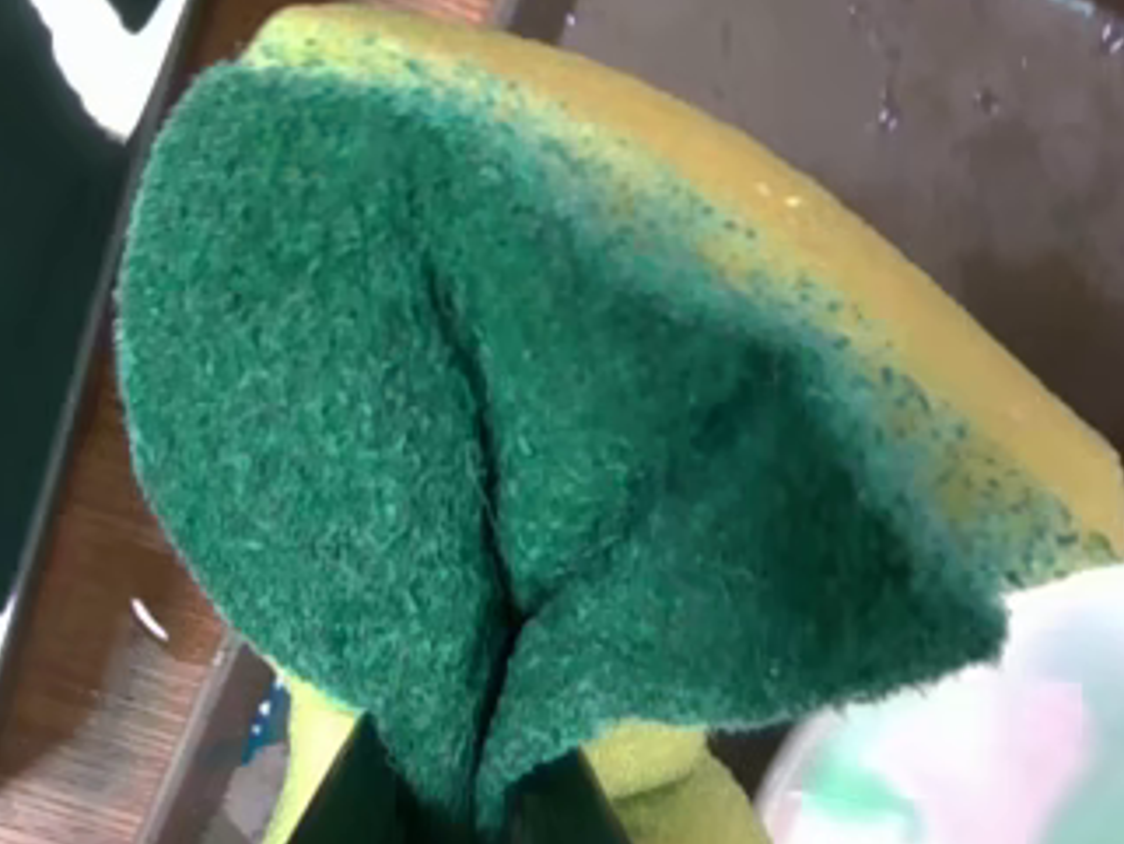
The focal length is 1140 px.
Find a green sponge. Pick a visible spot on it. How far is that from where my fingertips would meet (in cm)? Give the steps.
Where the fingertips would meet: pixel (456, 764), depth ~ 9.5 cm
Green sponge: pixel (600, 464), depth ~ 8.4 cm
Ahead = object depth - fingertip depth = 8.4 - 9.5 = -1.1 cm
Right of the fingertips ~ 1.1 cm
Down from the fingertips ~ -2.6 cm
Distance = sqrt(ahead**2 + right**2 + down**2) = sqrt((-1.1)**2 + 1.1**2 + (-2.6)**2) = 3.0 cm
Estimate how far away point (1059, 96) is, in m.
0.21
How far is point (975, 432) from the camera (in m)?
0.07
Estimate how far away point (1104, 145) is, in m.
0.21
